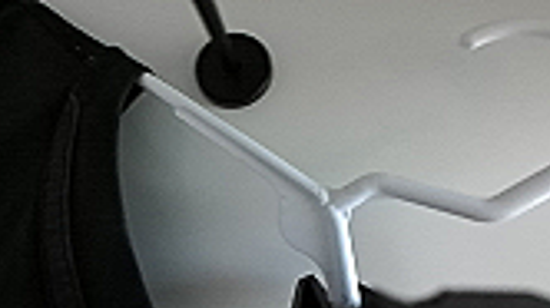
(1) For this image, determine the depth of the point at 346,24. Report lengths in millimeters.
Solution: 169 millimeters
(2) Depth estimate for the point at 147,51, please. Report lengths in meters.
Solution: 0.167 meters
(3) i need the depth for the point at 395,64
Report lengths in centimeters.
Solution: 16.9 centimeters
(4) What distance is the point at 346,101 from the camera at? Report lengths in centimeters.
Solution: 16.7 centimeters
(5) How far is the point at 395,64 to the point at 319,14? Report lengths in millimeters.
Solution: 51 millimeters
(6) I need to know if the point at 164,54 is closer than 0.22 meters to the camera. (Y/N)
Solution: Y
